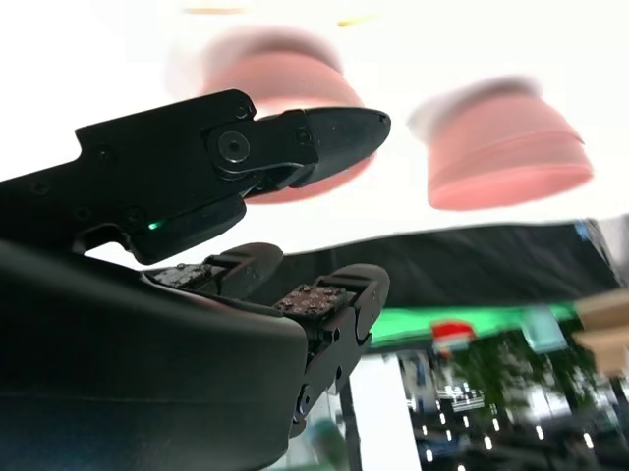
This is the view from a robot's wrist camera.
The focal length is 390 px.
Q: How far apart are the point at 147,63 and the point at 367,224 in real space, point to point? Use a full sentence.
A: The direct distance between the point at 147,63 and the point at 367,224 works out to 366 millimetres.
Q: Straight-line distance, the point at 549,113 to the point at 397,50? Use a full sentence.
A: The segment joining the point at 549,113 and the point at 397,50 has a length of 136 millimetres.
Q: Q: distance between the point at 153,196 and the point at 422,298? Use a full sentence.
A: The point at 153,196 and the point at 422,298 are 912 millimetres apart.
